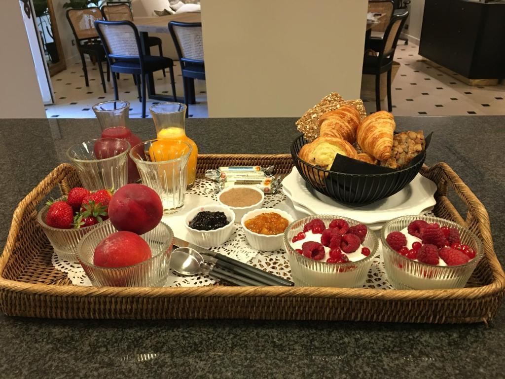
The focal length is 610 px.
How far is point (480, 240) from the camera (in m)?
0.759
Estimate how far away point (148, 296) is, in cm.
70.1
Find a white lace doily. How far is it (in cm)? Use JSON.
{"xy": [228, 247], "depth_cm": 85.5}
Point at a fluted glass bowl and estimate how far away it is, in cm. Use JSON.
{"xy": [426, 272], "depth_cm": 70.9}
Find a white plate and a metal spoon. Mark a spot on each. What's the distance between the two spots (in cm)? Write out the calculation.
White plate: at (365, 212), depth ~ 85.5 cm
Metal spoon: at (199, 266), depth ~ 79.3 cm
Difference in the image plane ~ 23.9 cm
Depth difference = 85.5 - 79.3 = 6.2 cm
Straight-line distance = sqrt(difference in the image plane**2 + depth difference**2) = sqrt(23.9**2 + 6.2**2) = 24.7 cm
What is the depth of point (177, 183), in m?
0.940
